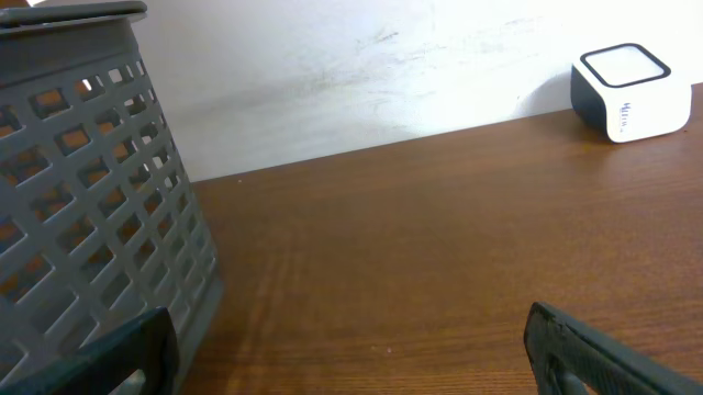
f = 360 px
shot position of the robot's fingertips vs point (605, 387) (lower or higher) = higher
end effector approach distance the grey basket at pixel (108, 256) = 129 millimetres
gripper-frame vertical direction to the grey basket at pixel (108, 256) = down
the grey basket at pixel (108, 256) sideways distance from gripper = 167 millimetres left
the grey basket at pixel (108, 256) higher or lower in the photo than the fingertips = higher
